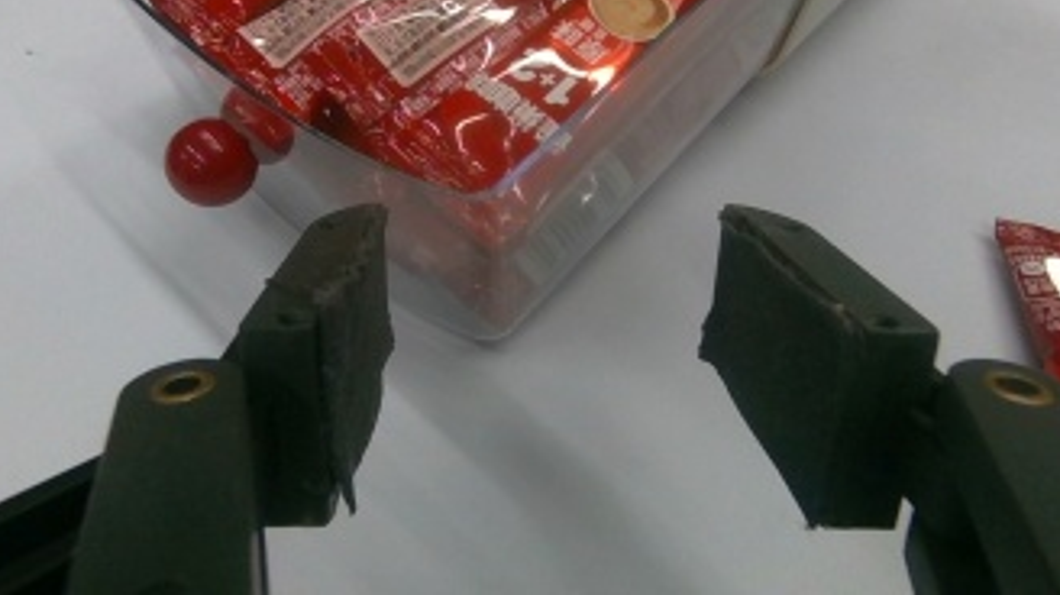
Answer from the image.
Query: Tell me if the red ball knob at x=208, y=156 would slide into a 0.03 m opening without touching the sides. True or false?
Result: True
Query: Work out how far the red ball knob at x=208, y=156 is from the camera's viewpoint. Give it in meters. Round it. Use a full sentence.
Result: In this image, the depth of the red ball knob at x=208, y=156 is roughly 0.13 m.
